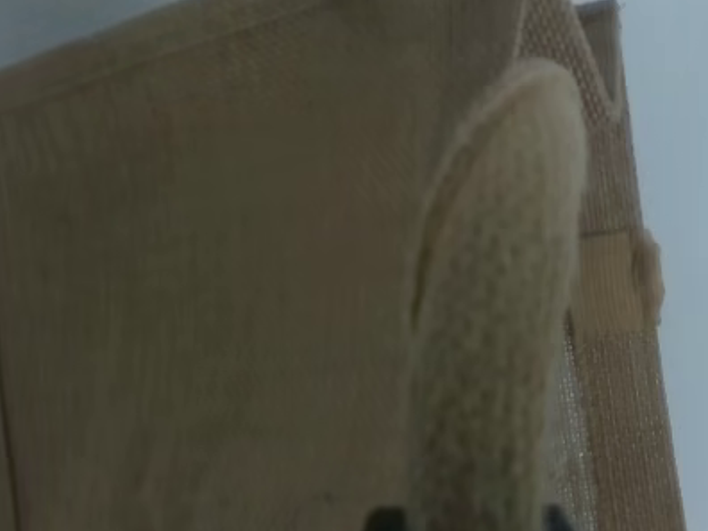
(1) depth of the point at x=192, y=315
Solution: Depth: 41.3 centimeters.
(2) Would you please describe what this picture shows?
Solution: A dim, blurry close-up shows a brown fabric item with woven edging on a pale surface, with a long, rounded, fuzzy-looking tan shape in front of it and small dark tips at the bottom edge.
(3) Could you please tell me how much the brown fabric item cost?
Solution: Can't tell from the photo.
